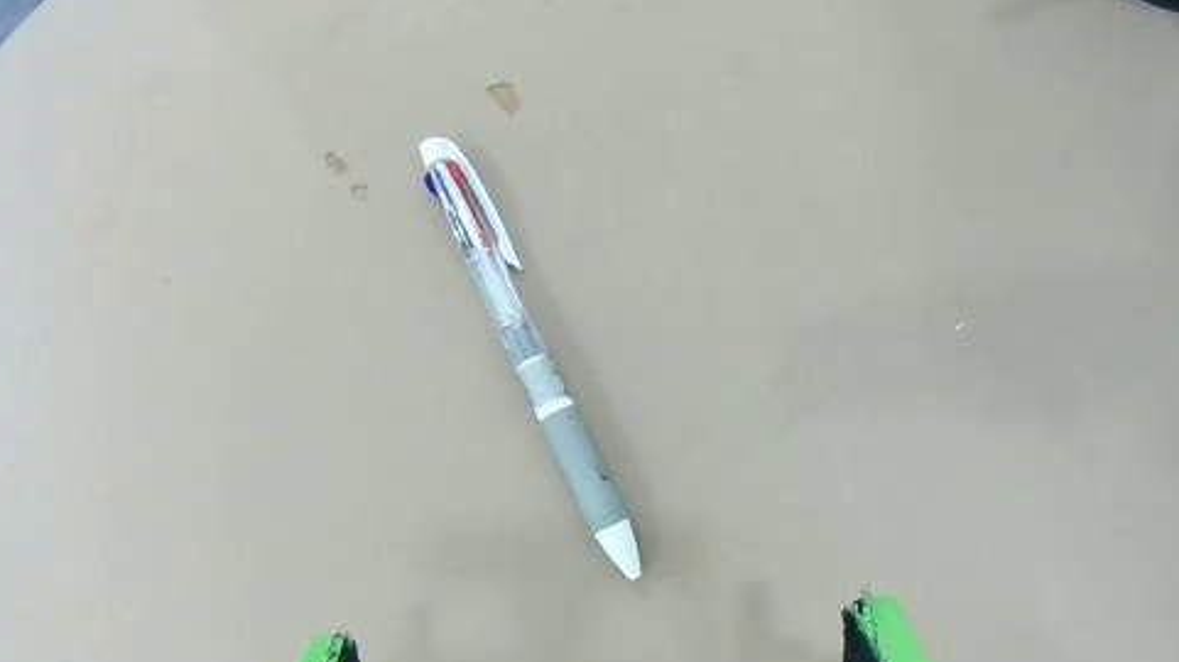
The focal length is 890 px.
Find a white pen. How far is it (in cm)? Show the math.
Position in the image: (528, 356)
Endpoints: (434, 137), (639, 578)
Size in pixels = √((639 - 434)² + (578 - 137)²) = 486 px
Actual size ≈ 14.2 cm
Depth = focal length · actual size / size in pixels = 890 · 14.2 / 486 = 26.0 cm
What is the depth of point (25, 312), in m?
0.290
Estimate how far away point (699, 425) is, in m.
0.245
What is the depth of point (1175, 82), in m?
0.227
